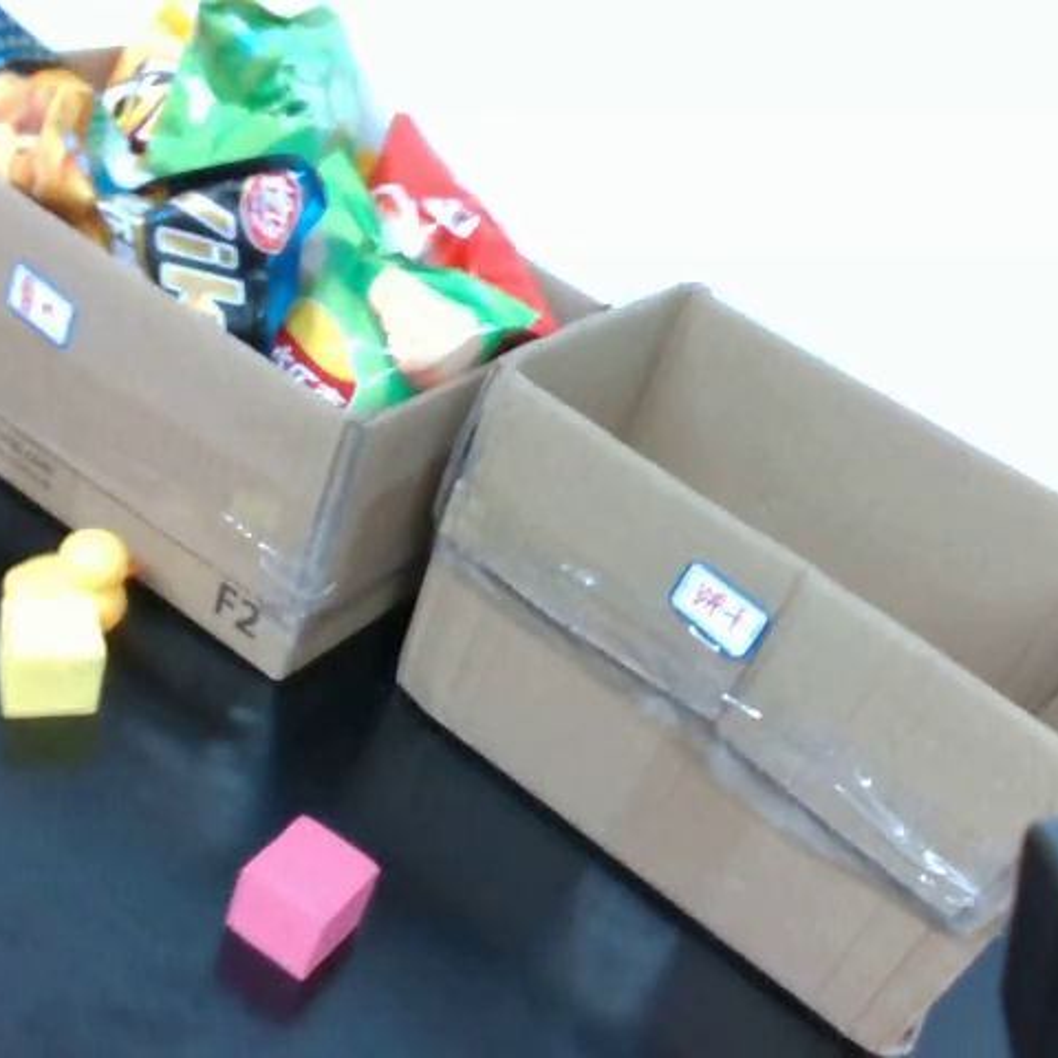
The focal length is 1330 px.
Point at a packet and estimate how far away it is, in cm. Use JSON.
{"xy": [217, 232], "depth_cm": 57.7}
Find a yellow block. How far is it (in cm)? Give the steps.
Position in the image: (49, 633)
Edge pixels: (50, 596), (50, 715)
Size in pixels = 715 - 596 = 119 px
True size ~ 4.7 cm
Depth = focal length * true size / size in pixels = 1330 * 4.7 / 119 = 52.5 cm
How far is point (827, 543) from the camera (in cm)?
66.2
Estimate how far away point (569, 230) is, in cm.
75.9
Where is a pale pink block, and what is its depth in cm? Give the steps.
Position in the image: (305, 891)
Edge pixels: (260, 951), (342, 839)
Size in pixels = sqrt((342 - 260)**2 + (951 - 839)**2) = 139 px
True size ~ 4.8 cm
Depth = focal length * true size / size in pixels = 1330 * 4.8 / 139 = 45.9 cm
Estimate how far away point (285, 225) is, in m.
0.57
